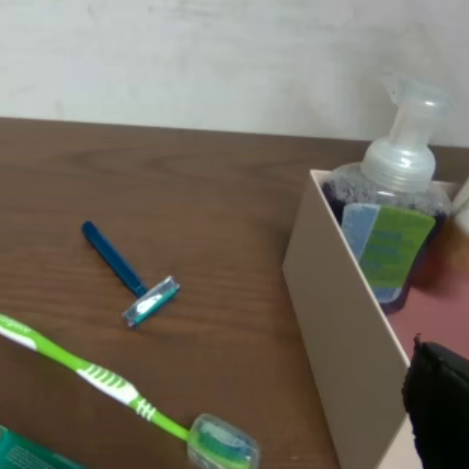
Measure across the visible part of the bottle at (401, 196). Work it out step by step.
True size ≈ 7.2 cm
Opposite edges: (341, 166), (445, 218)
Size in pixels = √((445 - 341)² + (218 - 166)²) = 116 px
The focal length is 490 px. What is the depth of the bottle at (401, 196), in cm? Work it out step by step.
Depth = focal length × true size / size in pixels = 490 × 7.2 / 116 = 30.4 cm
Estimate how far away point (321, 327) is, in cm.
29.9
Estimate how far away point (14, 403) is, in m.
0.270
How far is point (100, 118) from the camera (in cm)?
60.9
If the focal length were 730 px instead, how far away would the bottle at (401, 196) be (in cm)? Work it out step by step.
Depth = focal length × true size / size in pixels = 730 × 7.2 / 116 = 45.3 cm
